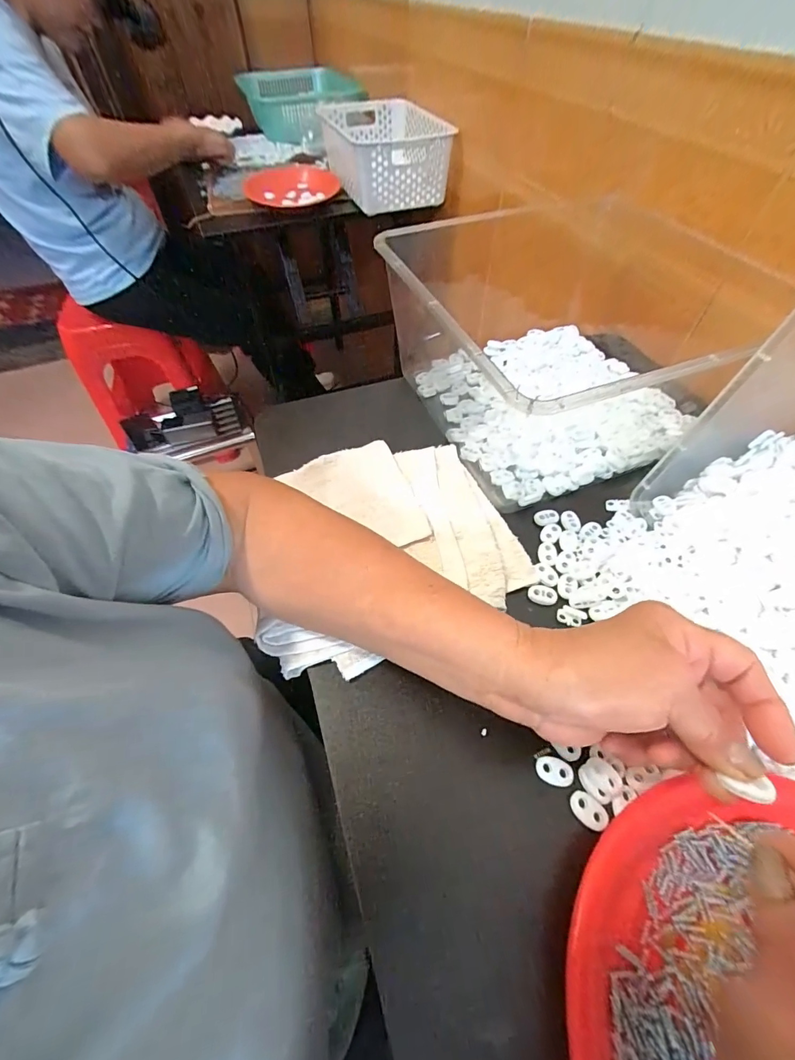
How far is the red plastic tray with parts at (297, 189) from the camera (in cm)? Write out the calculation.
Edges: (244, 196), (338, 178)
Actual span ≈ 20.0 cm
Span in the image = √((338 - 244)² + (196 - 178)²) = 96 px
Focal length ≈ 410 px
Distance from the camera = focal length · actual span / span in the image = 410 · 20.0 / 96 = 85.4 cm
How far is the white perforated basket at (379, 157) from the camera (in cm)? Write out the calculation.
Edges: (322, 134), (457, 134)
Actual span ≈ 28.6 cm
Span in the image = 457 - 322 = 135 px
Distance from the camera = focal length · actual span / span in the image = 410 · 28.6 / 135 = 86.9 cm
